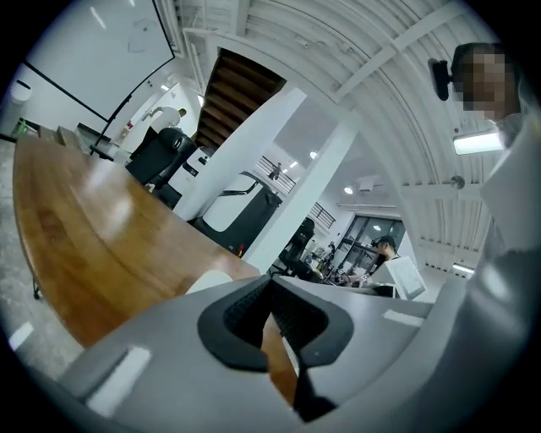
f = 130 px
<question>Give me the depth of point (354, 204). Round it. Don't use digits.</question>
<answer>Seven hundred forty-one centimetres.</answer>
<question>Depth estimate for point (296, 254), please. Round it. Don't use digits.</question>
<answer>One hundred ninety-eight centimetres.</answer>
<question>Range to point (243, 224)? Round it. Don't use digits.</question>
<answer>One hundred forty-five centimetres.</answer>
<question>Any idea how far point (194, 157) is from point (296, 254)? Round it. Don't use digits.</question>
<answer>Two hundred twenty centimetres.</answer>
<question>Could you check which is nearer to the camera, point (230, 221) or point (194, 157)?</question>
<answer>Point (230, 221).</answer>
